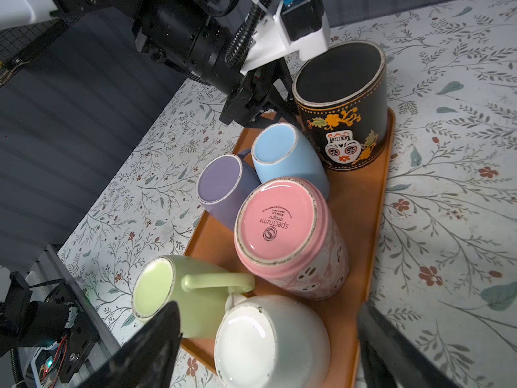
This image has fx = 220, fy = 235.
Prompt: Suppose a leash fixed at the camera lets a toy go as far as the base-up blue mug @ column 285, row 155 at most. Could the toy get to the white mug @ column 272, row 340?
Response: Yes

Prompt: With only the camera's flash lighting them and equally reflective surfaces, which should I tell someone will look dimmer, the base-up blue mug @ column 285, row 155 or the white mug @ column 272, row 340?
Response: The base-up blue mug

